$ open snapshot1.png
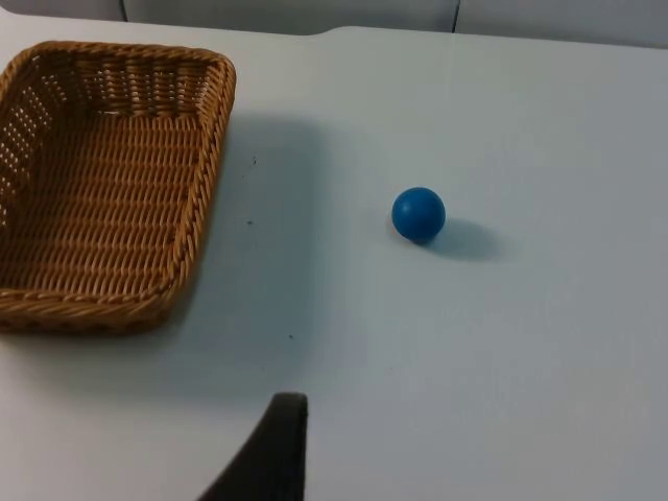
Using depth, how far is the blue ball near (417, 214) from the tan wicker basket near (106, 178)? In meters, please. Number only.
0.258
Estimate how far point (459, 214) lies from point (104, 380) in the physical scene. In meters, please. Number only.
0.302
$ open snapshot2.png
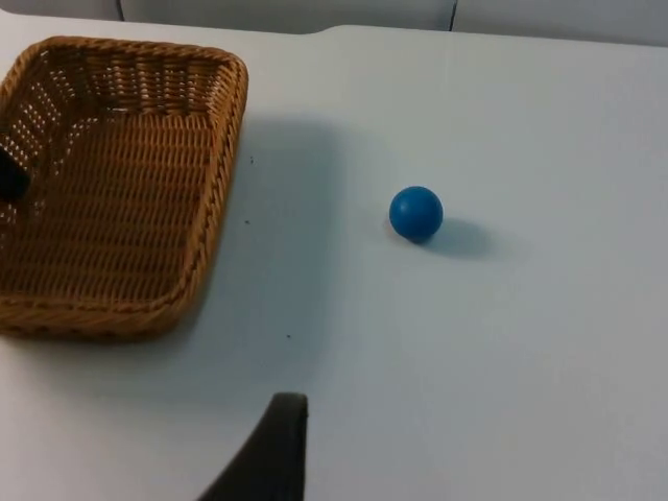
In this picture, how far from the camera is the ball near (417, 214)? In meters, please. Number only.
0.487
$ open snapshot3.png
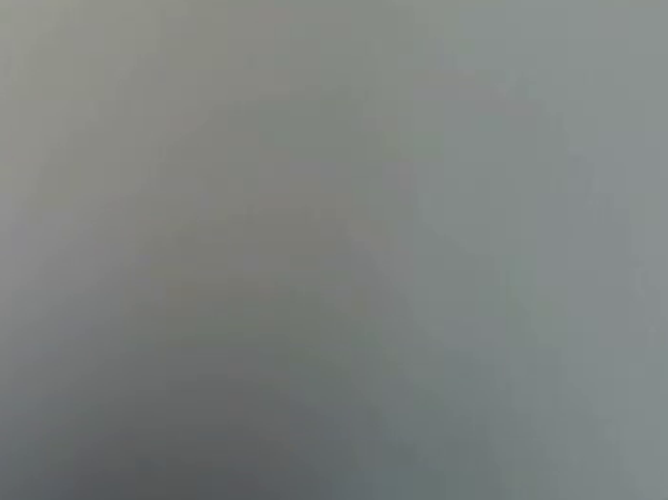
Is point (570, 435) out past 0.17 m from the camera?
yes
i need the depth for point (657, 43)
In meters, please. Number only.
0.307
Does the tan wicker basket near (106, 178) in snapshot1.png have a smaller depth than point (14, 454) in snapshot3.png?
no
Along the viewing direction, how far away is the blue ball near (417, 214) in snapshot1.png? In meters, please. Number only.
0.489
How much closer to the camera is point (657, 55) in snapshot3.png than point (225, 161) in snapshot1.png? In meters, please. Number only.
0.247
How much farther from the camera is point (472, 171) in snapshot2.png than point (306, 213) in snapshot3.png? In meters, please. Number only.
0.253
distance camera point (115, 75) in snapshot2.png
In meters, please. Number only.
0.558
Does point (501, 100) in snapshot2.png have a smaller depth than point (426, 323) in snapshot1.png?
no
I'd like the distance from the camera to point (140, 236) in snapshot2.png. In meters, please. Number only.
0.486
